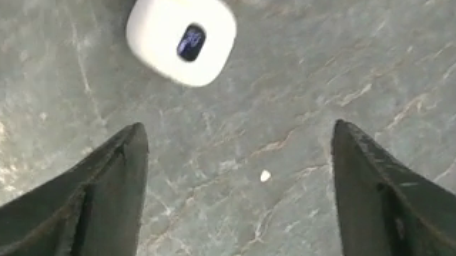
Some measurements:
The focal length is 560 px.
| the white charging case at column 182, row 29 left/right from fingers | 27 millimetres left |
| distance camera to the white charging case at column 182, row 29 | 253 millimetres |
